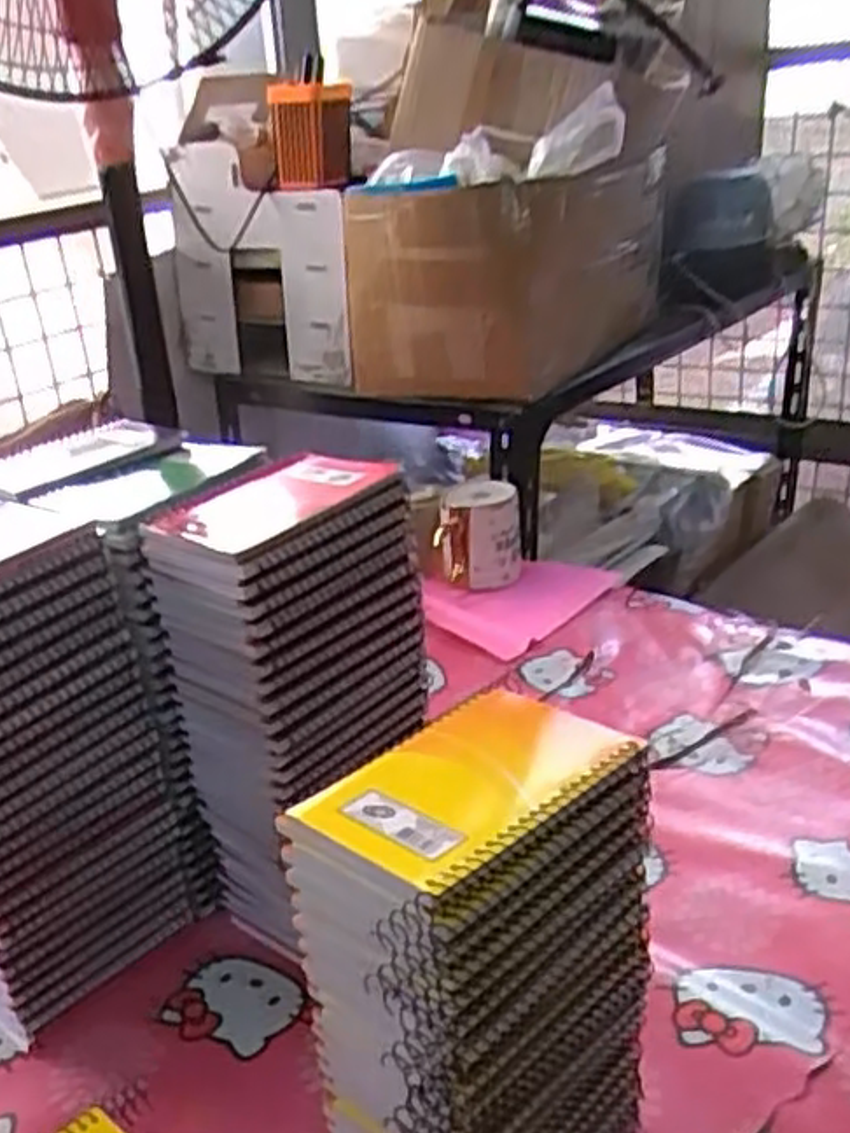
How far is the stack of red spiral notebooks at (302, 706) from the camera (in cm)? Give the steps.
Opposite edges: (195, 502), (295, 955)
Real size ≈ 28.6 cm
Size in pixels = √((295 − 195)² + (955 − 502)²) = 464 px
Focal length ≈ 1070 px
Depth = focal length × real size / size in pixels = 1070 × 28.6 / 464 = 66.0 cm
